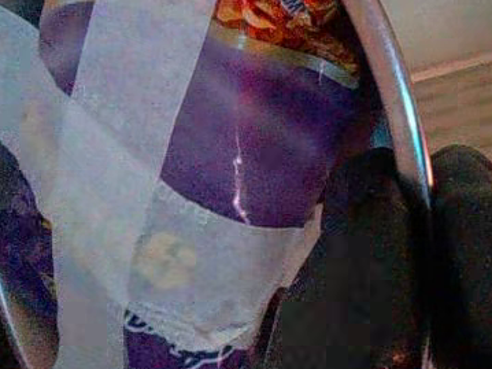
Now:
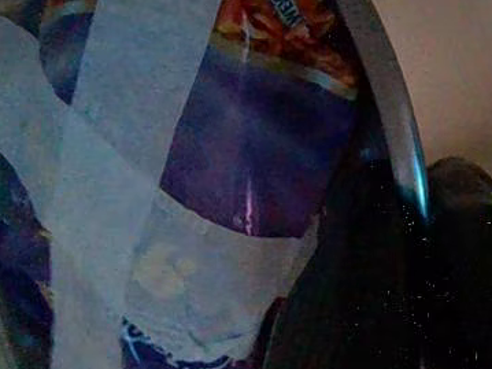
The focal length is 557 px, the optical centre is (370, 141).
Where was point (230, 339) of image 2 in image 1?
moved
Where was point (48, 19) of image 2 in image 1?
moved
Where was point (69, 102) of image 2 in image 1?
moved
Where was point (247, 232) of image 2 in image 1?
moved
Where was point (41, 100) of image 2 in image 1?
moved
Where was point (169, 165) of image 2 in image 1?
moved
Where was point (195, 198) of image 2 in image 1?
moved
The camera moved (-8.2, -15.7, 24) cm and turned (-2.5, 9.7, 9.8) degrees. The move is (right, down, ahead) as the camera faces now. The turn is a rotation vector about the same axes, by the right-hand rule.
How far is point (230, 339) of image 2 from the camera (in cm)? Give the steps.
In image 1: it moved, so can't triangulate
Depth by eye: about 11.2 cm
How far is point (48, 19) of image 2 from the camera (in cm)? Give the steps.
In image 1: it moved, so can't triangulate
Depth by eye: about 12.0 cm
